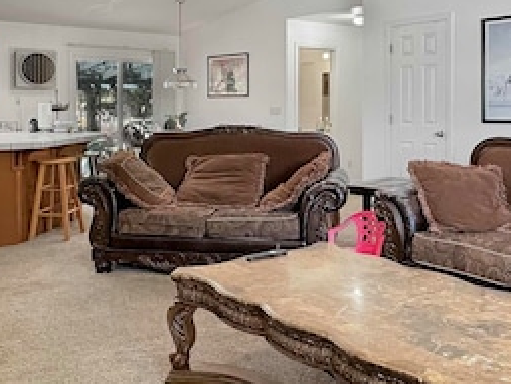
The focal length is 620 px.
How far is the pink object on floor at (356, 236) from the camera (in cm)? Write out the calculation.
Edges: (327, 233), (385, 233)
True span ≈ 35.4 cm
Span in the image = 385 − 327 = 58 px
Distance from the camera = focal length × true span / span in the image = 620 × 35.4 / 58 = 378.4 cm
